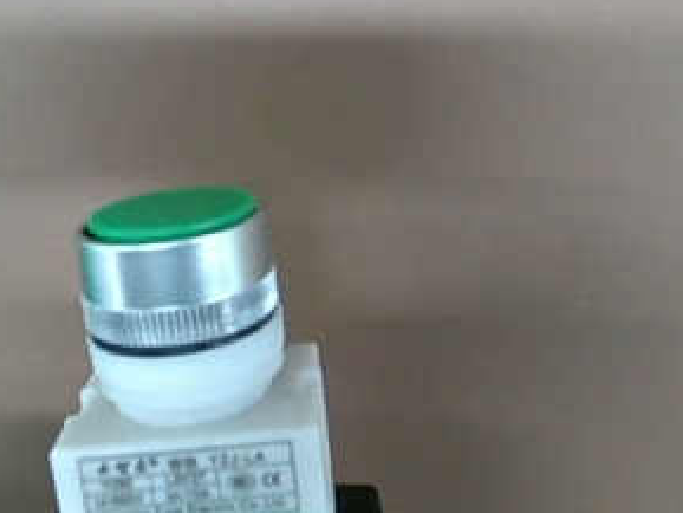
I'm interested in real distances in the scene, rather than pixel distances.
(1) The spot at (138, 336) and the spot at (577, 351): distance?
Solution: The distance is about 10.3 cm.
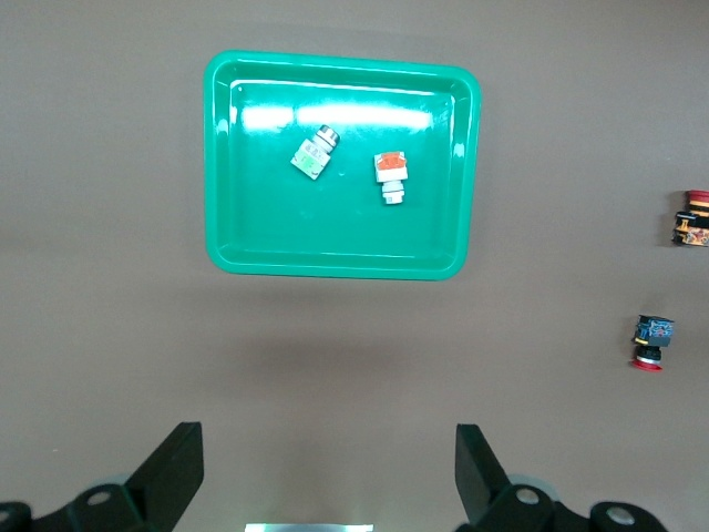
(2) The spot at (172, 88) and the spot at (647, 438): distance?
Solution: The distance is about 85.1 cm.
